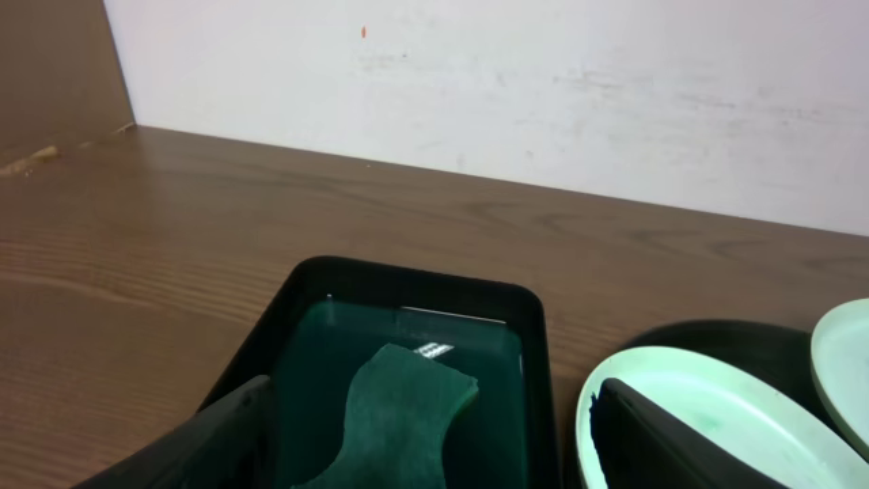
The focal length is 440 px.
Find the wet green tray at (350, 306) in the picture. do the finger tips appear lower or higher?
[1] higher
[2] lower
2
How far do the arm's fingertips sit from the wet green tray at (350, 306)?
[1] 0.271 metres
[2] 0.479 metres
1
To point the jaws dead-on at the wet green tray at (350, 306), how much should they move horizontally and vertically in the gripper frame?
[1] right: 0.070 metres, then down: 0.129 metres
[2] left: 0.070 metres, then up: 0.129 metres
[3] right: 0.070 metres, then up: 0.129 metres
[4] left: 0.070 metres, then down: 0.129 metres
4
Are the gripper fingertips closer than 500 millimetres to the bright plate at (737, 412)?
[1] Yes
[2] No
1
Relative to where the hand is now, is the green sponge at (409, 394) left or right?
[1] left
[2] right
1
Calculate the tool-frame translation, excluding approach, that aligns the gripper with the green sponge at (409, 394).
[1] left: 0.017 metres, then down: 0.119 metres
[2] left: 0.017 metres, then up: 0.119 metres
1
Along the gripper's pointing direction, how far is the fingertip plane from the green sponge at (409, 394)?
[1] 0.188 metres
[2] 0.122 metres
2
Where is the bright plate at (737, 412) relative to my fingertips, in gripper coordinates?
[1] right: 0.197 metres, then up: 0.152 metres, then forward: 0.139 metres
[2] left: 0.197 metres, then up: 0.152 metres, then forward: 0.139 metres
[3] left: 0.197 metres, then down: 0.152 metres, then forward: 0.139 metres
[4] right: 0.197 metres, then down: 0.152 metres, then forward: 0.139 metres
4
